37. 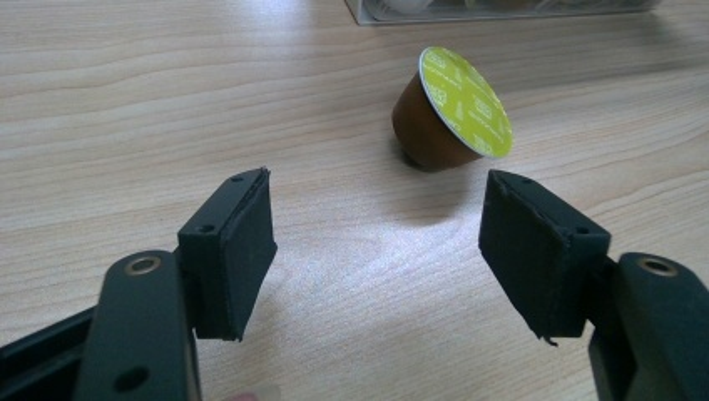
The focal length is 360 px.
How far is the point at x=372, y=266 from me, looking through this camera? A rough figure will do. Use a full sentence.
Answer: The point at x=372, y=266 sits 5in from the camera.
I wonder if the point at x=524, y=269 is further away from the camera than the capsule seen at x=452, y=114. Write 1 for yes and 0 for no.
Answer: 0
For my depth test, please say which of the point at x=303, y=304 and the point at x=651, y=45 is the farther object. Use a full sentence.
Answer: Between the point at x=303, y=304 and the point at x=651, y=45, the more distant from the lens is the point at x=651, y=45.
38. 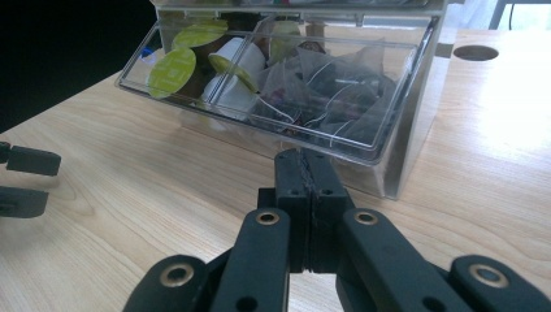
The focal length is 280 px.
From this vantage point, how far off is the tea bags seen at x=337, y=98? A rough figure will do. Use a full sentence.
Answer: Measured from the camera, the tea bags seen at x=337, y=98 are 8in away.
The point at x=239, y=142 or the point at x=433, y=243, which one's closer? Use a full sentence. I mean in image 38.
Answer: Comparing the point at x=433, y=243 with the point at x=239, y=142, the nearer to the camera is the point at x=433, y=243.
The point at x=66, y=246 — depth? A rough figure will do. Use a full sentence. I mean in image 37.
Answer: By my estimate, the point at x=66, y=246 is 5in from the camera.
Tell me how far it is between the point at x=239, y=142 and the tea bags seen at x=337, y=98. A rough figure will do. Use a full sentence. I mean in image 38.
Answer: The 3D distance between the point at x=239, y=142 and the tea bags seen at x=337, y=98 comes to 4in.
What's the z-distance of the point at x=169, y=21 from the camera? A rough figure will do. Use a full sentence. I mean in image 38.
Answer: Along the camera's viewing axis, the point at x=169, y=21 is 12in out.
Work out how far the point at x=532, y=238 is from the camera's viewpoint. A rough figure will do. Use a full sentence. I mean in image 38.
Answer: From the lens, the point at x=532, y=238 is about 7in away.
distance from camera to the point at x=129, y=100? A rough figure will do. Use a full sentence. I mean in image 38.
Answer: The camera sees the point at x=129, y=100 at a depth of 17in.
